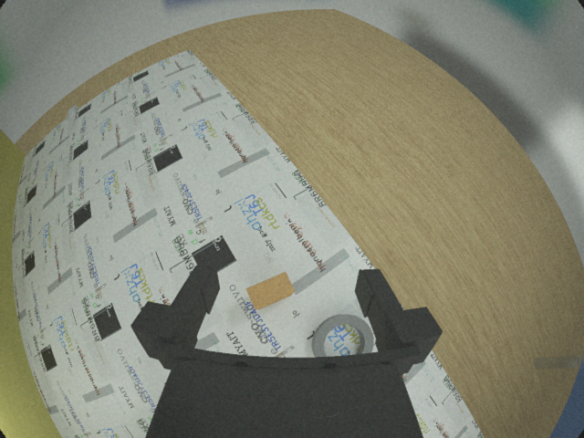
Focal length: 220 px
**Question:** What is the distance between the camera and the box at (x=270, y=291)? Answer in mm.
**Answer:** 308 mm

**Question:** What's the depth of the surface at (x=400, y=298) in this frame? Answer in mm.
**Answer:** 1236 mm

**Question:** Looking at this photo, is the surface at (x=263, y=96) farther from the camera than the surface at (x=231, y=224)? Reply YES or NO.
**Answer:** YES

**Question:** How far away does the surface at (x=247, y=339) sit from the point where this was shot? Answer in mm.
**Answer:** 358 mm

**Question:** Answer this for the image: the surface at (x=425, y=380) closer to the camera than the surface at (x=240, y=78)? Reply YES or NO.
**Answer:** YES

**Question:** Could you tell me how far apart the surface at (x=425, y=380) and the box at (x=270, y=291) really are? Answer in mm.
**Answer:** 399 mm

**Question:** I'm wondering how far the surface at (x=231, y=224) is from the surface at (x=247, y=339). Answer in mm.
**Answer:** 227 mm

